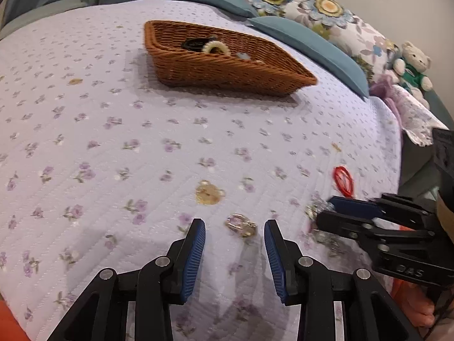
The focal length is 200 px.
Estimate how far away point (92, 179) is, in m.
0.115
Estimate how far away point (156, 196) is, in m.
0.131
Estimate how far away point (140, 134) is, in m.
0.160
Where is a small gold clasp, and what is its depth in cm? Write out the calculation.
Pixel: (241, 224)
Edges: (228, 216), (254, 235)
Span in pixels = √((254 − 228)² + (235 − 216)²) = 32 px
Actual span ≈ 2.4 cm
Distance = focal length × actual span ÷ span in pixels = 200 × 2.4 ÷ 32 = 15.0 cm
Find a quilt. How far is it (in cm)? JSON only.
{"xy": [114, 134], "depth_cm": 14.7}
